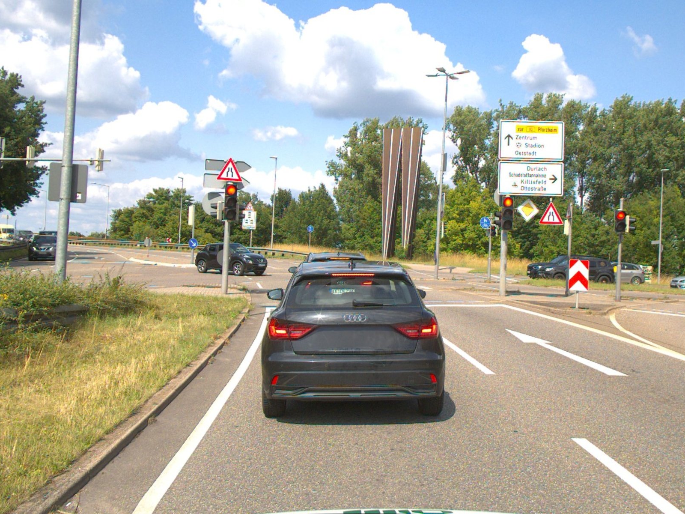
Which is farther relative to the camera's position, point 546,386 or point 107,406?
point 546,386

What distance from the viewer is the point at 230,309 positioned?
53.8 feet

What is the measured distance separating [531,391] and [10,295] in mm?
6324

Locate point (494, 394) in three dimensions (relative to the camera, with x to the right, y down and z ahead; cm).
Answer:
(166, 143, 752)

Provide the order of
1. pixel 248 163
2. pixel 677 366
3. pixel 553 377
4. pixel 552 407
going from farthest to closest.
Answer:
pixel 248 163, pixel 677 366, pixel 553 377, pixel 552 407

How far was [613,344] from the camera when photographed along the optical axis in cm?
1186

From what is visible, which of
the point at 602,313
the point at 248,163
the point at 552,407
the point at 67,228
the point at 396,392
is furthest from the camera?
the point at 248,163

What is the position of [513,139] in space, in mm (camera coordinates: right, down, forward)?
(5956, -3892, 23864)

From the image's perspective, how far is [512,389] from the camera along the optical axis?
25.2 ft

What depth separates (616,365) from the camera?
9.63m

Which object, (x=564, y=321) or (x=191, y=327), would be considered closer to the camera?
(x=191, y=327)

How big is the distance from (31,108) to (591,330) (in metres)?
51.7

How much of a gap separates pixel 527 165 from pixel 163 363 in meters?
18.1

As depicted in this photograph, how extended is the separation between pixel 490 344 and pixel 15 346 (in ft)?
23.3

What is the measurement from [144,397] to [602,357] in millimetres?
6762

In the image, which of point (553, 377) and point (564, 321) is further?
point (564, 321)

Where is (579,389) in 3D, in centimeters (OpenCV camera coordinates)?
(273, 146, 789)

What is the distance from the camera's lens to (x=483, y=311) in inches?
682

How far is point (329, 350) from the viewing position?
6.01 m

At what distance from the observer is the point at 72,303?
10817 millimetres

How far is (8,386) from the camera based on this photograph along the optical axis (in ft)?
21.2

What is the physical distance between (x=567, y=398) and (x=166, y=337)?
20.0 ft

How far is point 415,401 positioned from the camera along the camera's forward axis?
691 centimetres
